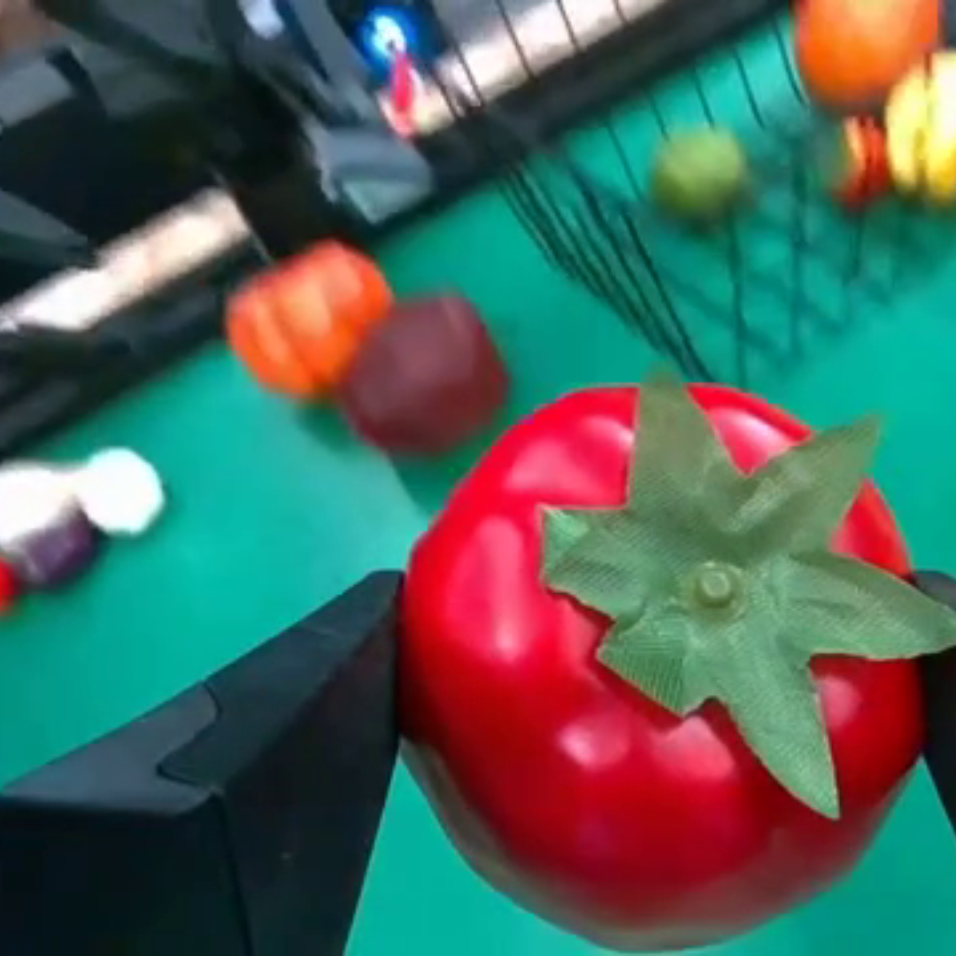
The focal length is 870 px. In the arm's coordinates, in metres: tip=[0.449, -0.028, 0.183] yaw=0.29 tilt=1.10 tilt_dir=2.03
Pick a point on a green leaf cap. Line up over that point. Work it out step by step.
Green leaf cap: pixel (665, 667)
Going straight down, the gripper lands at: (676, 618)
Offset right in the picture ≈ 0.002 m
Offset up in the picture ≈ -0.016 m
Picture right, in the arm's axes = (cos(yaw), sin(yaw)) = (cos(0.29), sin(0.29)) = (0.958, 0.286)
Picture up, in the arm's axes = (-sin(yaw), cos(yaw)) = (-0.286, 0.958)
Move = offset right × picture right + offset up × picture up = 0.002 × (0.958, 0.286) + (-0.016) × (-0.286, 0.958) = (0.006, -0.015) m
Goal = tip + move = (0.449, -0.028) + (0.006, -0.015) = (0.455, -0.043) m
Distance to move = √(0.006² + (-0.015)²) = 0.016 m
Lined up already (within 0.02 m)? 0.016 < 0.02, so yes
